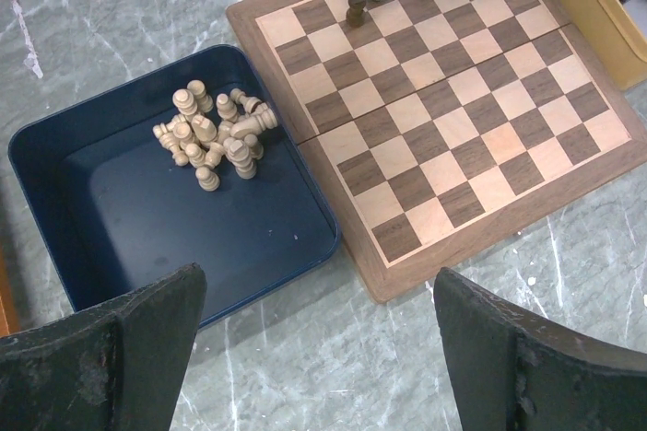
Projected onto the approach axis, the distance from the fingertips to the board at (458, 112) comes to 8 in.
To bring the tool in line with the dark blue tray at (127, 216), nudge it left.
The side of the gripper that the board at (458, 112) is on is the right.
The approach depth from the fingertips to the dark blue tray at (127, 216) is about 5 in.
